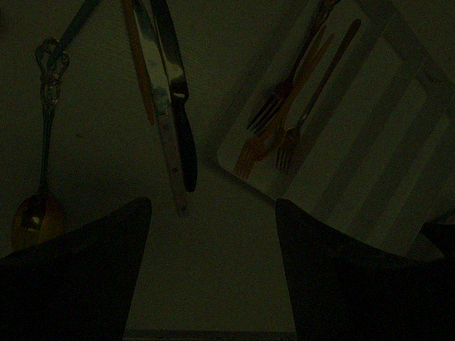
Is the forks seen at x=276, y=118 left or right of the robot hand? right
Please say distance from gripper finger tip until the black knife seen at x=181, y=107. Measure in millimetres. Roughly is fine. 166
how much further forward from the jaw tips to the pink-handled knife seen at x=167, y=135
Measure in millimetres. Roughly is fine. 130
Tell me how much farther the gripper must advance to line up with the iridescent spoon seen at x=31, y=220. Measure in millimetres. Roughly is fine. 41
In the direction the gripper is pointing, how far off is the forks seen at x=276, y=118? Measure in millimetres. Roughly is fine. 160
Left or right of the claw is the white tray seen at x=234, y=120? right
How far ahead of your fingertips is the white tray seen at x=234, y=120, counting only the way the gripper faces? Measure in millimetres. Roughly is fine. 139
